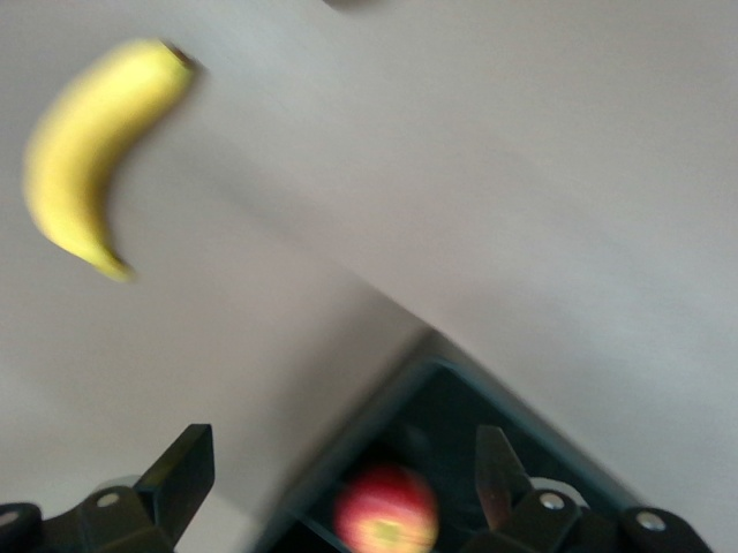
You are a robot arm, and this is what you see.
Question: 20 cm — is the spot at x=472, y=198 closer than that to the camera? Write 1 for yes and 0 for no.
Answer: 0

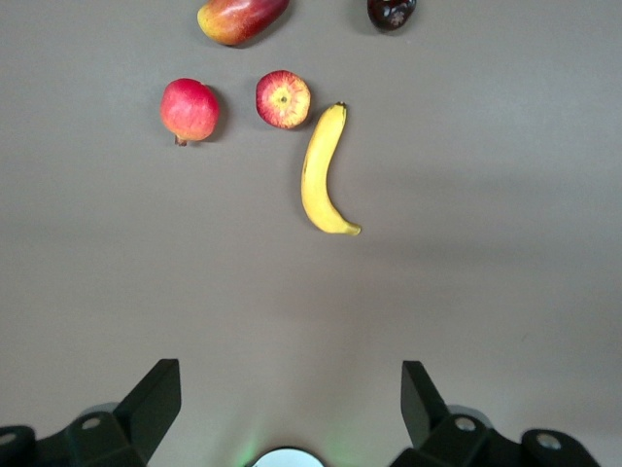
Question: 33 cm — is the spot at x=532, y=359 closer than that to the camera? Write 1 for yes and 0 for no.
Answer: 0

